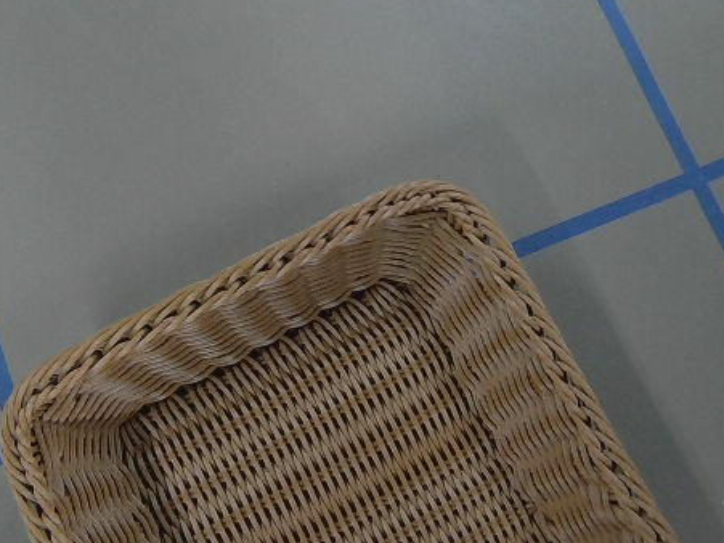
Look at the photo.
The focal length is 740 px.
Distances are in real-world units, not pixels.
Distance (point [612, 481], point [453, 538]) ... 0.087 m
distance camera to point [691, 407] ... 0.410 m
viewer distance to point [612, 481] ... 0.338 m
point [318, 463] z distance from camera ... 0.380 m
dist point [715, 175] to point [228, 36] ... 0.292 m
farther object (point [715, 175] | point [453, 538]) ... point [715, 175]
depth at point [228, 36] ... 0.428 m
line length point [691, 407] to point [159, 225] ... 0.303 m
